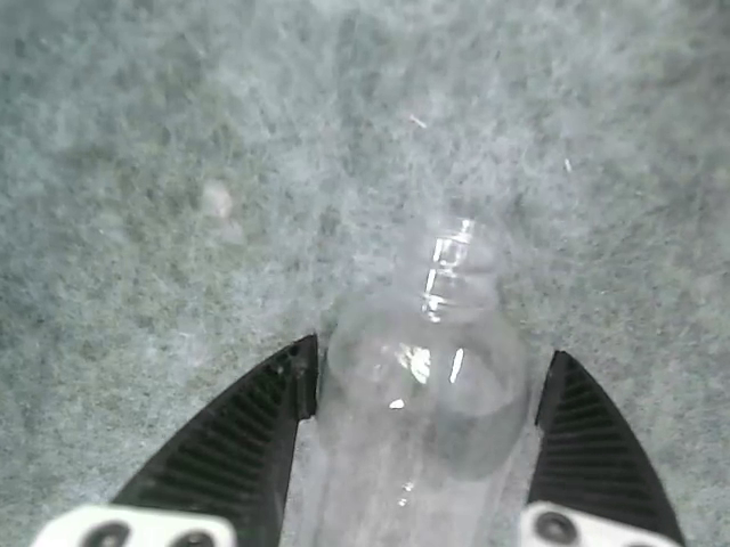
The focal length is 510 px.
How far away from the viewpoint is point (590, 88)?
112 mm

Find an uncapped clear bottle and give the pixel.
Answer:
[428, 389]

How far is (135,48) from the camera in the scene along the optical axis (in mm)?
106

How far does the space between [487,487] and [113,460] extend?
0.333 ft

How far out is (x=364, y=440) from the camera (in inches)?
5.30

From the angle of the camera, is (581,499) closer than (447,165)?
Yes

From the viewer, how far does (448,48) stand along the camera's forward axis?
10.8 cm

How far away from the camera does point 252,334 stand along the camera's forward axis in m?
0.128

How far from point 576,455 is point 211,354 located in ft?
0.284

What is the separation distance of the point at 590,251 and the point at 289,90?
0.257 feet

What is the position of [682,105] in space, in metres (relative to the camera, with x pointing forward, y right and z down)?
(0.114, 0.068, -0.037)

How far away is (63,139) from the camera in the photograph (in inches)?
4.40

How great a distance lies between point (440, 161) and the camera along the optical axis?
0.115 meters

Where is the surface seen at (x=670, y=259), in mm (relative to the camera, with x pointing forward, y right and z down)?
(124, 71, -4)

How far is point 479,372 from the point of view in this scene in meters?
0.126

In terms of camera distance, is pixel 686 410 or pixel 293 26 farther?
pixel 686 410

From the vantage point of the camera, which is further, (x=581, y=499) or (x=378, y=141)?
(x=378, y=141)

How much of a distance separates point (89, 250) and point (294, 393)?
0.192ft
